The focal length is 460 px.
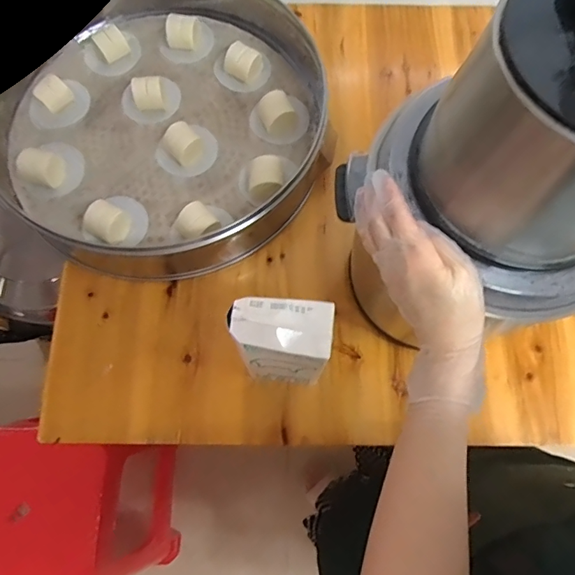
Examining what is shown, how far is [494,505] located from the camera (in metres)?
0.44

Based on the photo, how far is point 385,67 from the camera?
81.2cm

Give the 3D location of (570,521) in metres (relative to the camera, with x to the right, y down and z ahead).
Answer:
(0.238, 0.197, 0.387)

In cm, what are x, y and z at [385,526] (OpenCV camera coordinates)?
(6.7, 16.4, 31.6)

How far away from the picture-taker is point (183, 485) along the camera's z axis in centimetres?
120.6

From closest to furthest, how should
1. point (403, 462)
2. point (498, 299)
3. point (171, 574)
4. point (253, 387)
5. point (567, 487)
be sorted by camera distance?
point (403, 462), point (498, 299), point (567, 487), point (253, 387), point (171, 574)

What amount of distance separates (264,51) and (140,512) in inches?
42.04

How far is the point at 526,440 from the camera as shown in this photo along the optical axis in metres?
0.62

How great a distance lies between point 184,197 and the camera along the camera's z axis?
70.5cm

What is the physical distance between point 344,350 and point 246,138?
0.37m

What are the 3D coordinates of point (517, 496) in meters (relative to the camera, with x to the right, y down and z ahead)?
(0.221, 0.201, 0.442)

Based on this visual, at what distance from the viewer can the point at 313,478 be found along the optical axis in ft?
4.15

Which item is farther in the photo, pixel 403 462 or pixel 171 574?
pixel 171 574

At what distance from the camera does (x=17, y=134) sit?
0.74 m

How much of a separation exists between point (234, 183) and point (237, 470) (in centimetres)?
83.1

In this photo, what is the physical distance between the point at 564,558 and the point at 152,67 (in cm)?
84.8

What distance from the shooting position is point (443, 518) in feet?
1.04

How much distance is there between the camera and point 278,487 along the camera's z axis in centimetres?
124.3

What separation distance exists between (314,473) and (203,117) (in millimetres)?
968

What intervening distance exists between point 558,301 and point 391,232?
0.16m

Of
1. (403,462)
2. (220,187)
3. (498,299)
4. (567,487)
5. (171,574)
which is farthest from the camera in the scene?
(171,574)

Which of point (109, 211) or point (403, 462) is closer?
point (403, 462)

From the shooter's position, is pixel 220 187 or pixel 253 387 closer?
pixel 253 387
